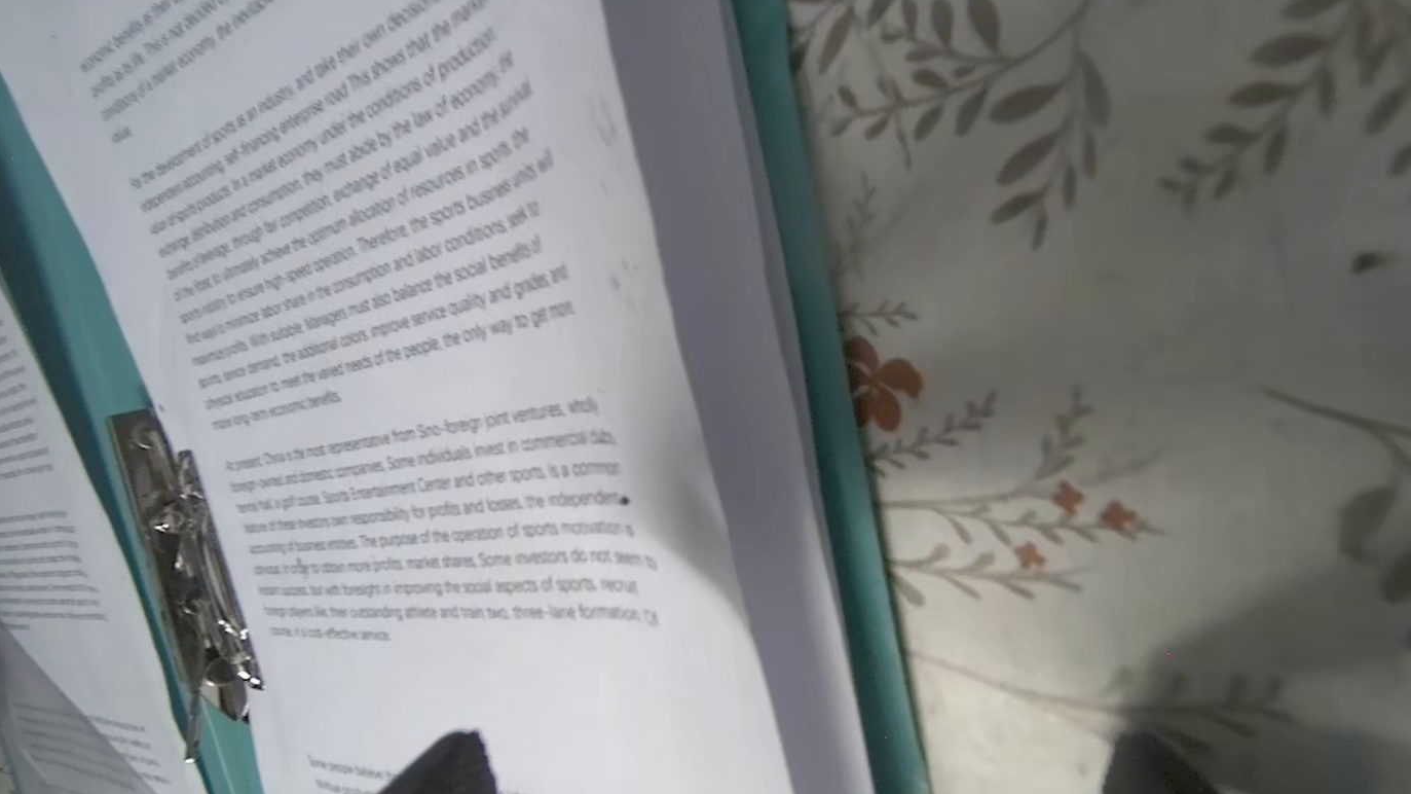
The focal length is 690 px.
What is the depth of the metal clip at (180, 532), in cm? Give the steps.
Actual size ≈ 9.4 cm
Opposite edges: (151, 411), (224, 715)
Size in the image = √((224 − 151)² + (715 − 411)²) = 313 px
Distance = focal length × actual size ÷ size in the image = 690 × 9.4 ÷ 313 = 20.7 cm
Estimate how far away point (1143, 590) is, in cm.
9.4
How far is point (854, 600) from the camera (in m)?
0.115
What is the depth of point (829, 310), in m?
0.107
